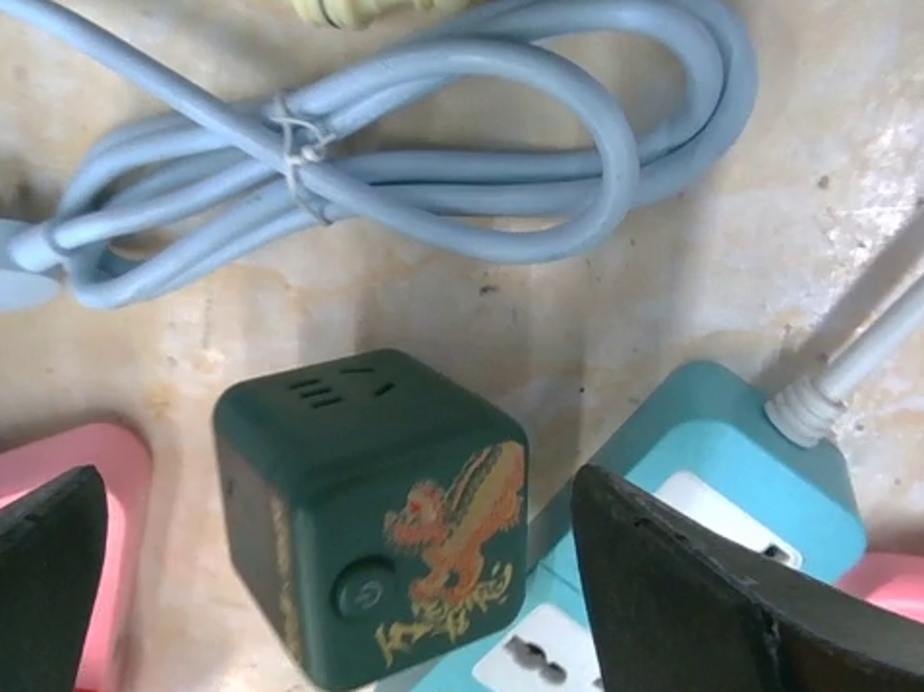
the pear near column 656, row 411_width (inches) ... pear not found
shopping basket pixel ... not visible
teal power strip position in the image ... column 548, row 671
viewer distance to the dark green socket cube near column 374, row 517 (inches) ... 6.6
